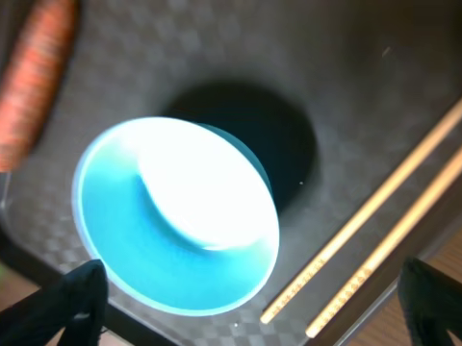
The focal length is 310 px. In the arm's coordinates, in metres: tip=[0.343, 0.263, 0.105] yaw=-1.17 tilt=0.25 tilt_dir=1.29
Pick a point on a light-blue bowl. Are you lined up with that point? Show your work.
Light-blue bowl: pixel (189, 280)
Spot straight below the gripper: (290, 182)
Gap right in the picture ≈ -0.061 m
Gap up in the picture ≈ -0.063 m
Picture right, in the arm's axes = (cos(yaw), sin(yaw)) = (cos(-1.17), sin(-1.17)) = (0.390, -0.921)
Picture up, in the arm's axes = (-sin(yaw), cos(yaw)) = (0.921, 0.390)
Move = gap right · picture right + gap up · picture up = -0.061 · (0.390, -0.921) + (-0.063) · (0.921, 0.390) = (-0.082, 0.032) m
Goal = tip + move = (0.343, 0.263) + (-0.082, 0.032) = (0.261, 0.295) m
Distance to move = √((-0.082)² + 0.032²) = 0.088 m
Lined up (within 0.02 m)? 0.088 ≥ 0.02, so no
